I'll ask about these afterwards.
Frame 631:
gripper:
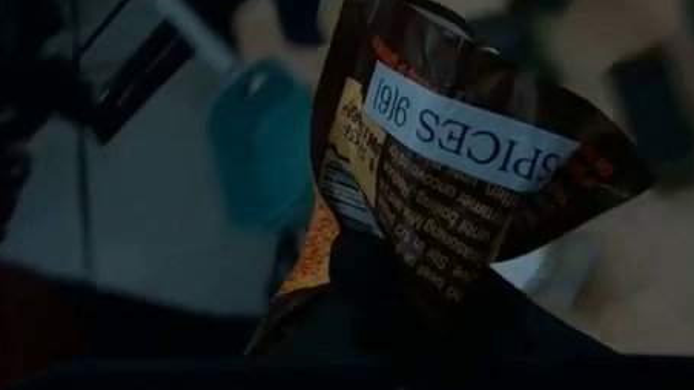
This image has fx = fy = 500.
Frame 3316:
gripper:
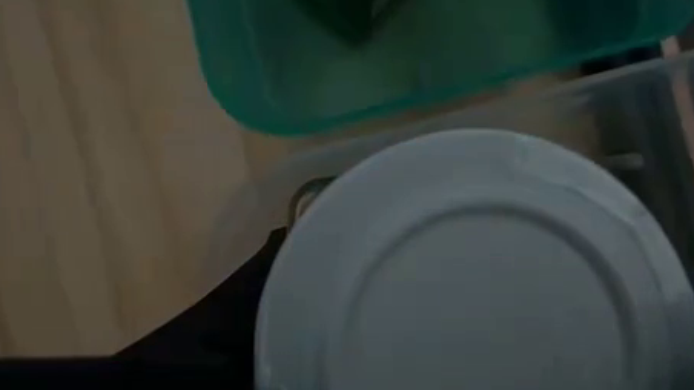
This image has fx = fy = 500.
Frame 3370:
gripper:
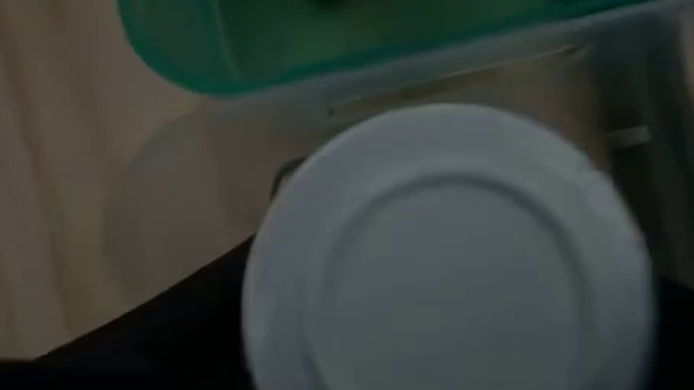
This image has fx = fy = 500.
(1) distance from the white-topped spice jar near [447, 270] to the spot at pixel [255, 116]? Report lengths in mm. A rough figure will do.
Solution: 117 millimetres
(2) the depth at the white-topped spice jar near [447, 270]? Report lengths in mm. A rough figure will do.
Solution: 62 millimetres
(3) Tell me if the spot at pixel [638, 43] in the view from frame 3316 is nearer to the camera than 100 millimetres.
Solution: No
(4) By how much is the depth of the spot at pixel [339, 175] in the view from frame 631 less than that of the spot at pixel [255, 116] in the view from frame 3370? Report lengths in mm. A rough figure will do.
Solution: 67 millimetres
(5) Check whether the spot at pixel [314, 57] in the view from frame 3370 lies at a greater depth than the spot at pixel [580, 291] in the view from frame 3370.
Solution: Yes
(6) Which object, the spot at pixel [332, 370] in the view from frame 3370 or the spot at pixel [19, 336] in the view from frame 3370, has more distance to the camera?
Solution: The spot at pixel [19, 336] in the view from frame 3370
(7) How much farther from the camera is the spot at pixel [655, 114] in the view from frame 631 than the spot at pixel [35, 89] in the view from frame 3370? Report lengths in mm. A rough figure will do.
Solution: 69 millimetres
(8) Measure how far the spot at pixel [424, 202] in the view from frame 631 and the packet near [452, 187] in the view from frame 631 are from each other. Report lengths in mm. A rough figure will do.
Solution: 5 millimetres
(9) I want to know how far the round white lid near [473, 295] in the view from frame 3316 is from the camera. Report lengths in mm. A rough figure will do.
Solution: 57 millimetres
